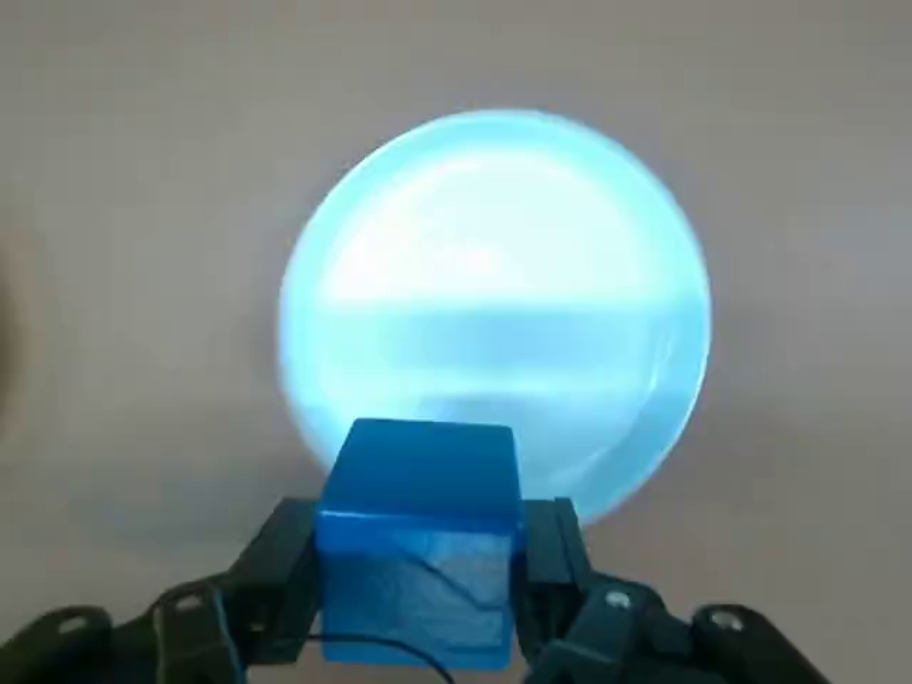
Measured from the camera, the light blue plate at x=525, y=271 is 0.253 metres away.
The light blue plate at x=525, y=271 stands 0.016 metres high.
